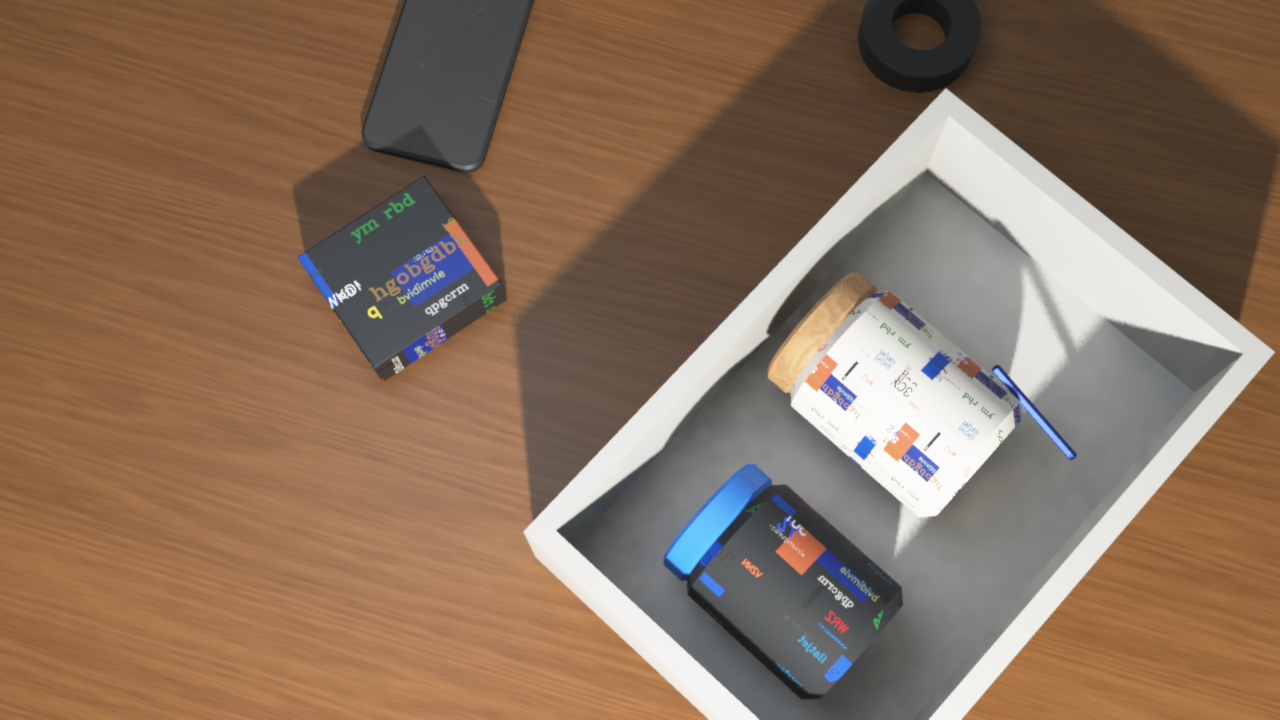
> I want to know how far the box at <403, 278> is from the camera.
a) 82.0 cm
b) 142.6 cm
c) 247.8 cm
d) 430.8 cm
a
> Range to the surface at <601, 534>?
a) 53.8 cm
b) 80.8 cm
b
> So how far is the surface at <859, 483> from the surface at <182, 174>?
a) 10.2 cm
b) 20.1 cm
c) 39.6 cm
c
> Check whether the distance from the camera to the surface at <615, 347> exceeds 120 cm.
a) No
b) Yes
a
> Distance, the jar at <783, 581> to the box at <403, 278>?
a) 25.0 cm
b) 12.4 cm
a
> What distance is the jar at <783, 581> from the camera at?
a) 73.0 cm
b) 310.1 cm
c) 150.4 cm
a
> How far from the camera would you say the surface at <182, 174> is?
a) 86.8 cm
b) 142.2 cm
a
